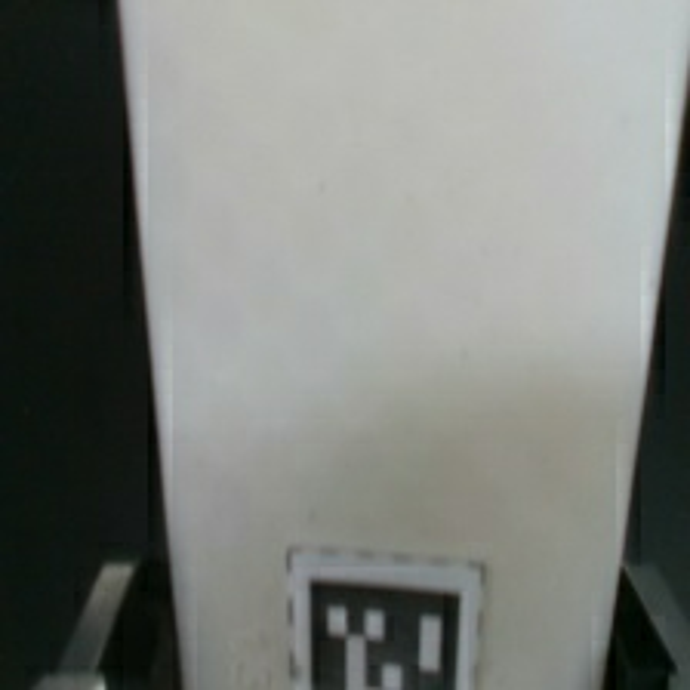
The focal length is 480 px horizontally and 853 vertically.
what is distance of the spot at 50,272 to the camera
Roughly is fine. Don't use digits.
twenty-two centimetres

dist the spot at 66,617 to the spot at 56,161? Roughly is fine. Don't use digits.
thirteen centimetres

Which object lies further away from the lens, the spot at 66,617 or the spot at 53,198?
the spot at 66,617

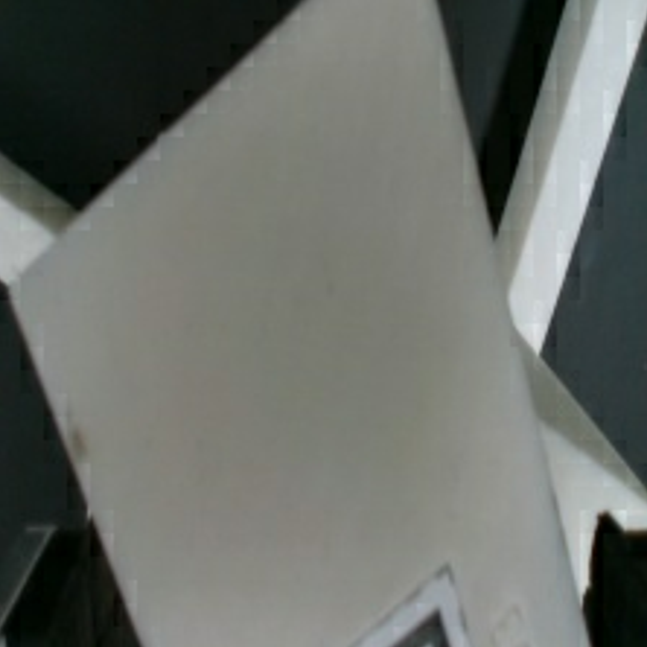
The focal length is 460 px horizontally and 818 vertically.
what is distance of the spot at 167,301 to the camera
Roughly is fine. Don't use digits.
seven centimetres

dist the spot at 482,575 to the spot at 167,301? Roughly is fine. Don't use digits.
five centimetres

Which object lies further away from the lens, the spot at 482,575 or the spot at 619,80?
the spot at 619,80

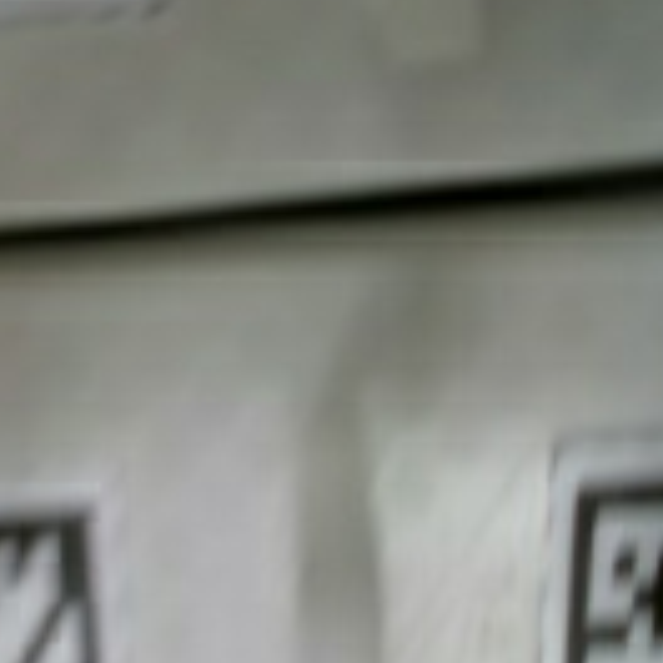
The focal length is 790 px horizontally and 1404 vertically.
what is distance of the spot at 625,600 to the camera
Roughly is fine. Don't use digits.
ten centimetres

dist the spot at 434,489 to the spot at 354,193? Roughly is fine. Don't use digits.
two centimetres

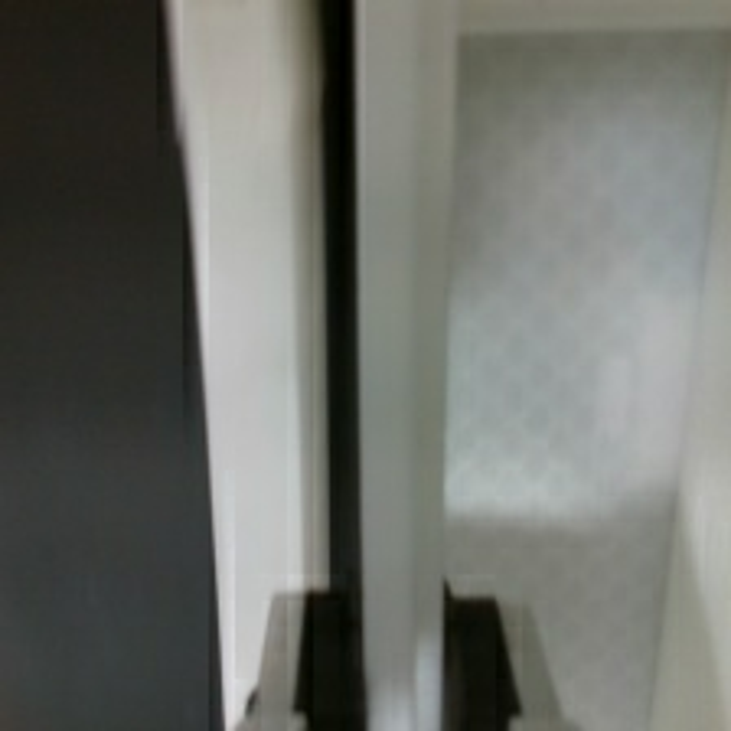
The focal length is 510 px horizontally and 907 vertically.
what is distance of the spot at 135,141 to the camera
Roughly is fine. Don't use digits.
thirteen centimetres

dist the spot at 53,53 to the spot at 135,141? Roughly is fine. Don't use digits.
two centimetres

